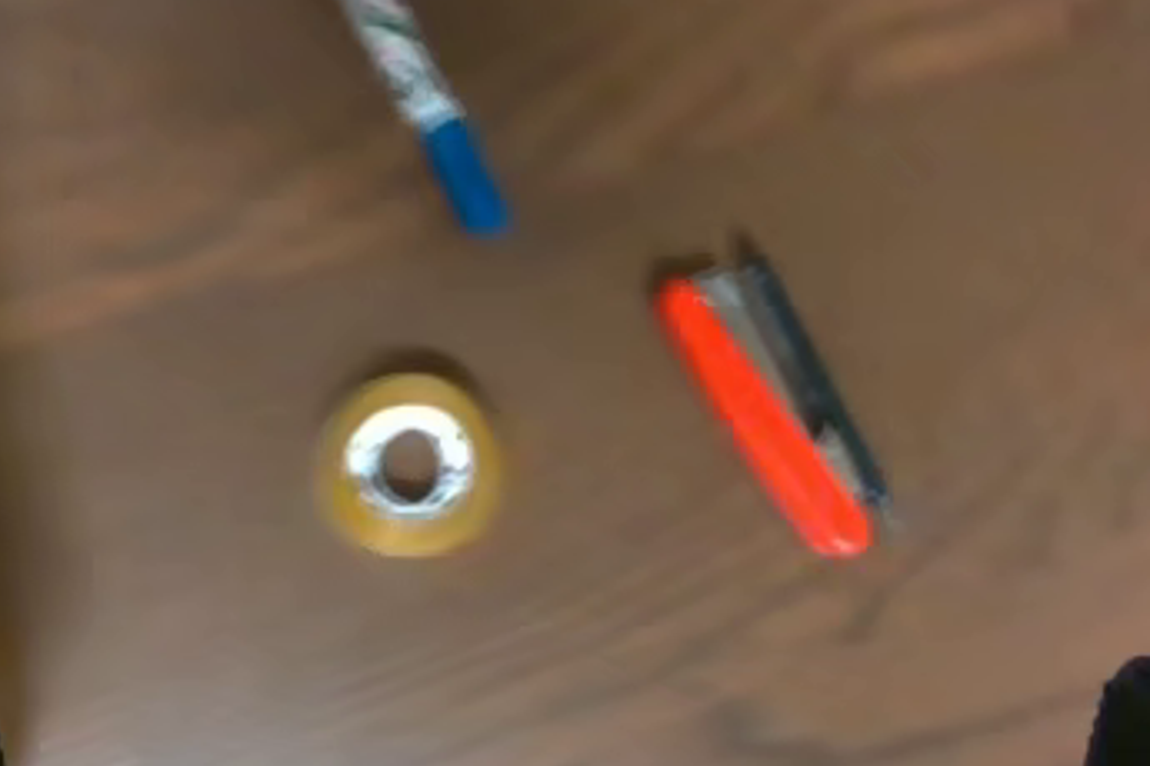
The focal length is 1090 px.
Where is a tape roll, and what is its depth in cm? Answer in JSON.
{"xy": [391, 521], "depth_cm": 33.3}
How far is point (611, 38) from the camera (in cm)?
38.5
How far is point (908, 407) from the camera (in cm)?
37.7
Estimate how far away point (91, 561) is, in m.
0.33
